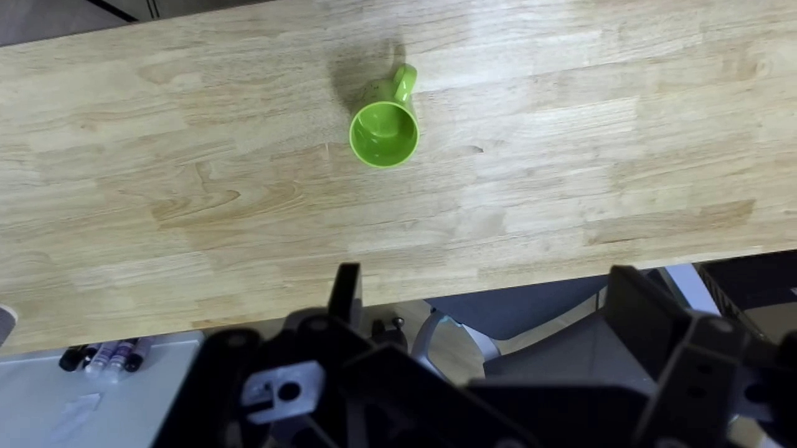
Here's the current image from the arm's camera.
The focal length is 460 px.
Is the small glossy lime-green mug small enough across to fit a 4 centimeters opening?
No
